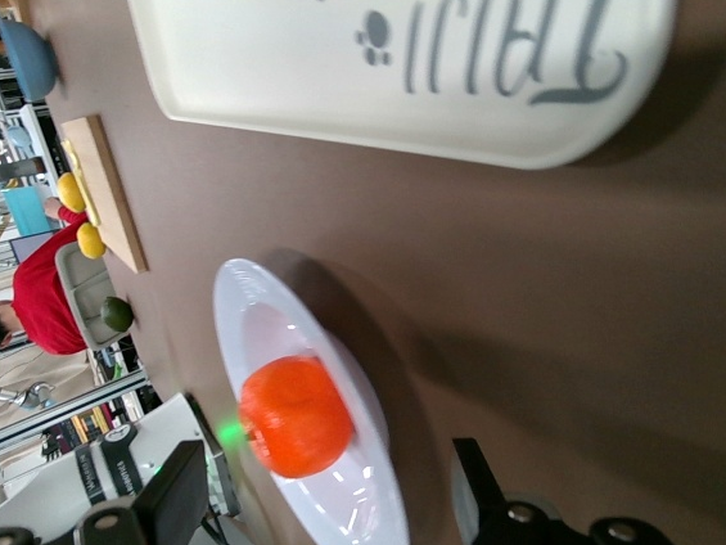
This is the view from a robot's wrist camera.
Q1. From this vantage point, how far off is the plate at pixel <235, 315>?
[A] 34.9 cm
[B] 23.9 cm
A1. [A] 34.9 cm

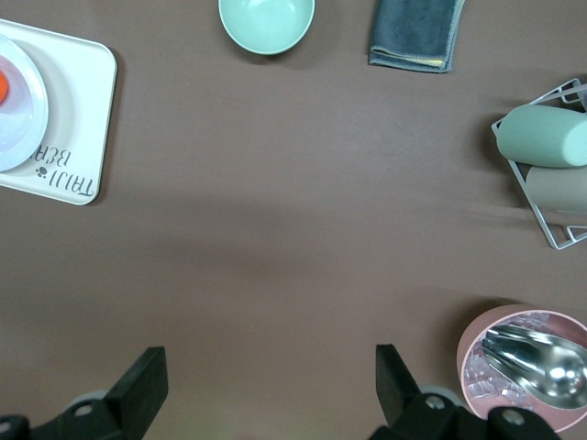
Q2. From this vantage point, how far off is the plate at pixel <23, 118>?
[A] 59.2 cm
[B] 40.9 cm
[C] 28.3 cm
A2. [A] 59.2 cm

